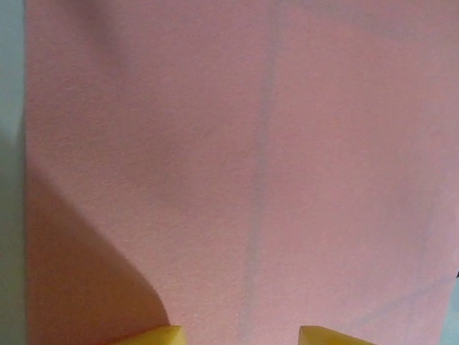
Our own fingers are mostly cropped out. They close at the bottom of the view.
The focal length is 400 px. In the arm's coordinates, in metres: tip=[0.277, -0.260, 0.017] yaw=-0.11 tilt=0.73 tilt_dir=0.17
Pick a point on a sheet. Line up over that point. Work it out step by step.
Sheet: at (264, 158)
Going straight down, the gripper lands at: (216, 326)
Error right in the picture ≈ 0.014 m
Error up in the picture ≈ 0.042 m
Picture right, in the arm's axes = (cos(yaw), sin(yaw)) = (cos(-0.11), sin(-0.11)) = (0.994, -0.110)
Picture up, in the arm's axes = (-sin(yaw), cos(yaw)) = (0.110, 0.994)
Move = error right * picture right + error up * picture up = 0.014 * (0.994, -0.110) + 0.042 * (0.110, 0.994) = (0.019, 0.040) m
Target = tip + move = (0.277, -0.260) + (0.019, 0.040) = (0.296, -0.220) m
Length of the move = sqrt(0.019^2 + 0.040^2) = 0.044 m
Lined up already (within 0.02 m)? 0.044 >= 0.02, so no
